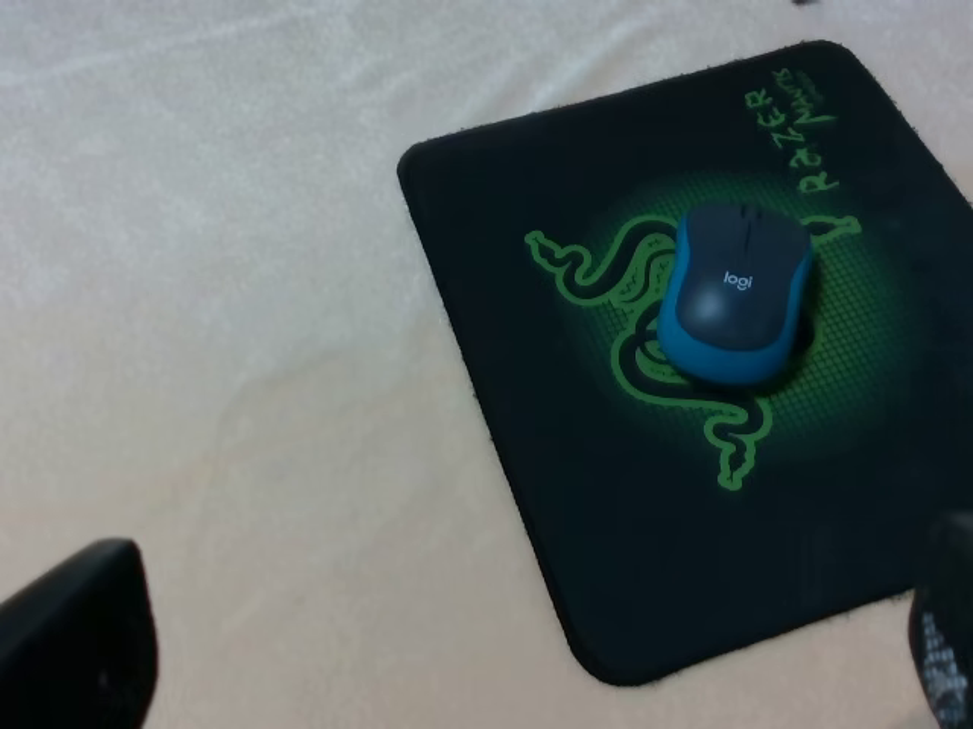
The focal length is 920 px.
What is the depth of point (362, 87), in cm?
48.6
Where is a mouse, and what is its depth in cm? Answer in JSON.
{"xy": [735, 292], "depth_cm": 36.9}
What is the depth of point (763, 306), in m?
0.368
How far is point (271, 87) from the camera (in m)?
0.488
